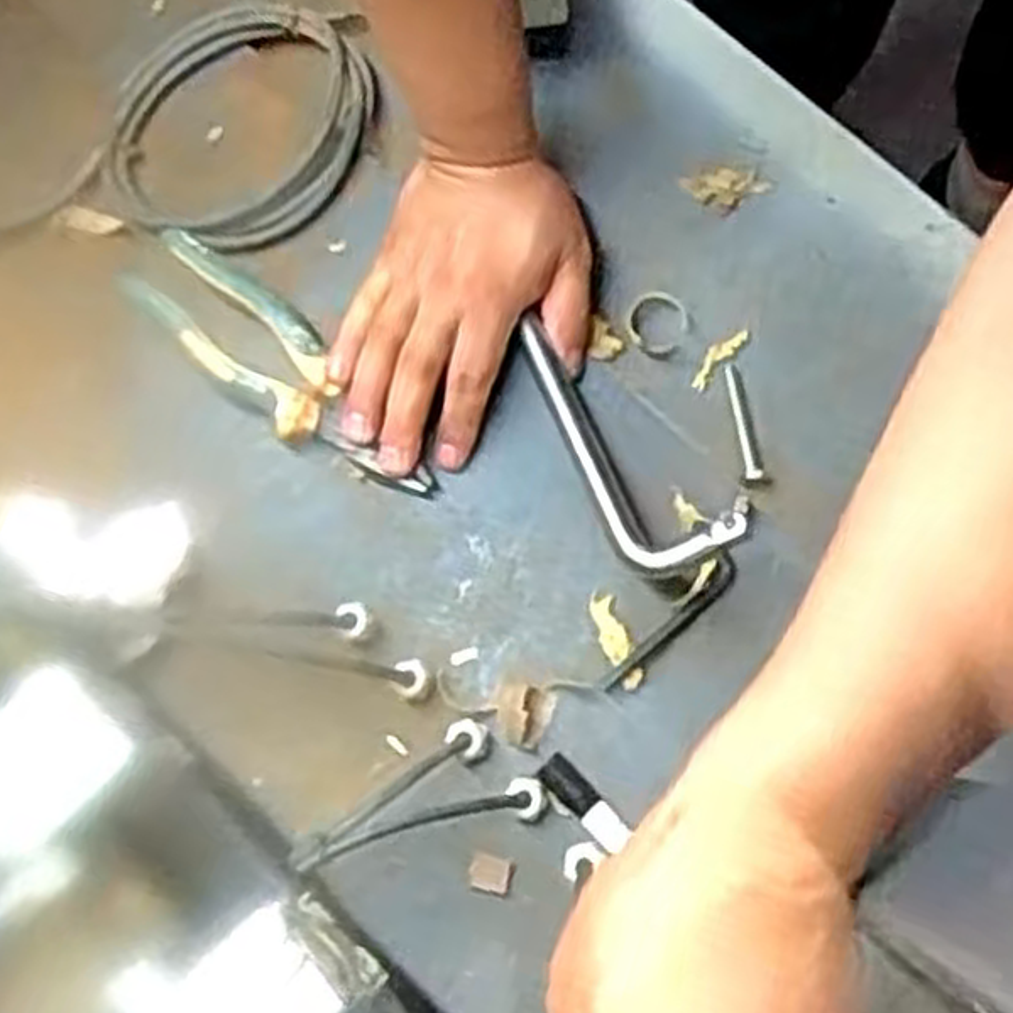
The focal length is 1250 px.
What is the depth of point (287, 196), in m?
0.689
